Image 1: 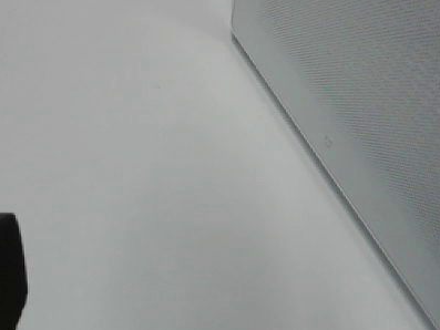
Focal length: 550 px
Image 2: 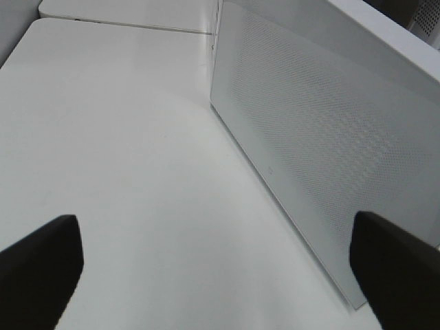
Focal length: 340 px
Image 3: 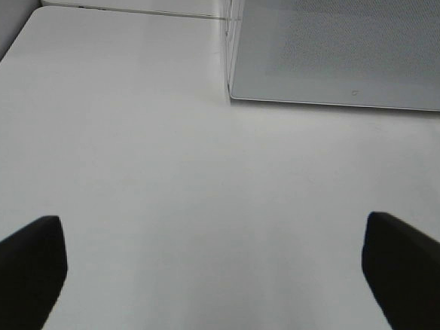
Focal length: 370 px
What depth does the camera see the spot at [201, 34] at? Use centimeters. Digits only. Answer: 63.5
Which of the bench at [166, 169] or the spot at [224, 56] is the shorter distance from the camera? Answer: bench at [166, 169]
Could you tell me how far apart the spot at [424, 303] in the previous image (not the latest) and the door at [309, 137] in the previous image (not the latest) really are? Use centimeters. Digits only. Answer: 26.4
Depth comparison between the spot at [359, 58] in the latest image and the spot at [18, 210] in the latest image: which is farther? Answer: spot at [359, 58] in the latest image
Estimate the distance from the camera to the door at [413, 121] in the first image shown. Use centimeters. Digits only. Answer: 32.3
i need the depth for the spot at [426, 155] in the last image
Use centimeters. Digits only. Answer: 49.2
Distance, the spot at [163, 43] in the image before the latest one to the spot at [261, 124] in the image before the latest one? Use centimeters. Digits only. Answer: 32.8
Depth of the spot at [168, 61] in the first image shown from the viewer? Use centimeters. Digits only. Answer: 51.0
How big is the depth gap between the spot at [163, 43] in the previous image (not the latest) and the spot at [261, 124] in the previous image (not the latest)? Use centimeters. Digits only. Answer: 23.1
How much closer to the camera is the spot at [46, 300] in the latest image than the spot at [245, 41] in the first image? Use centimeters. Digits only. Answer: 40.2
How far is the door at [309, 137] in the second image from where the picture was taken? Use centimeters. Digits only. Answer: 34.0
